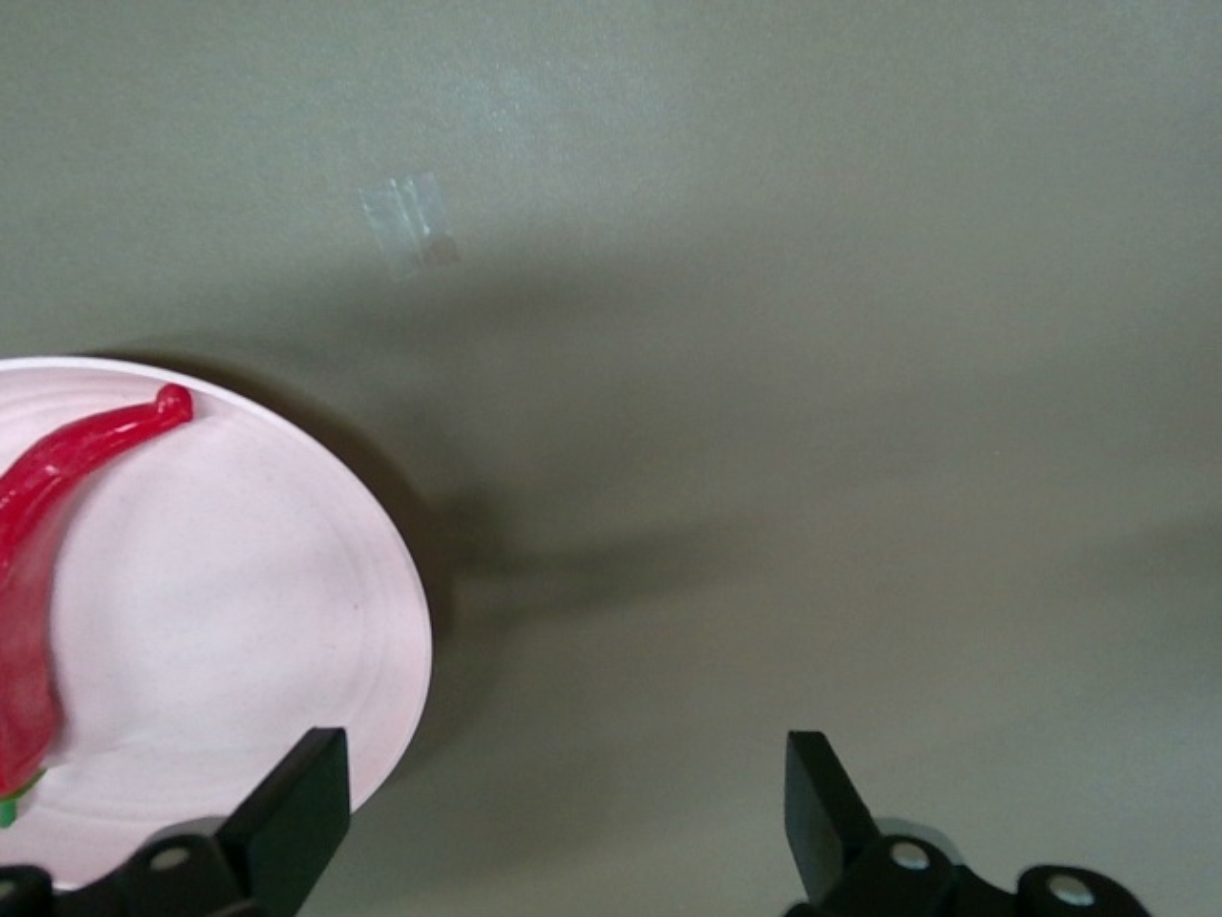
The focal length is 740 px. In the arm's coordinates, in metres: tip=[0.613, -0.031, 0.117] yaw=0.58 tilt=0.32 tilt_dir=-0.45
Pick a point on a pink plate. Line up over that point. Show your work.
Pink plate: pixel (239, 610)
Where the gripper would land: (534, 518)
Offset right in the picture ≈ -0.108 m
Offset up in the picture ≈ -0.025 m
Picture right, in the arm's axes = (cos(yaw), sin(yaw)) = (cos(0.58), sin(0.58)) = (0.836, 0.548)
Picture up, in the arm's axes = (-sin(yaw), cos(yaw)) = (-0.548, 0.836)
Move = offset right × picture right + offset up × picture up = -0.108 × (0.836, 0.548) + (-0.025) × (-0.548, 0.836) = (-0.077, -0.080) m
Goal = tip + move = (0.613, -0.031) + (-0.077, -0.080) = (0.536, -0.111) m
Length of the move = √((-0.077)² + (-0.080)²) = 0.111 m
Lined up before the move (within 0.02 m)? 0.111 ≥ 0.02, so no
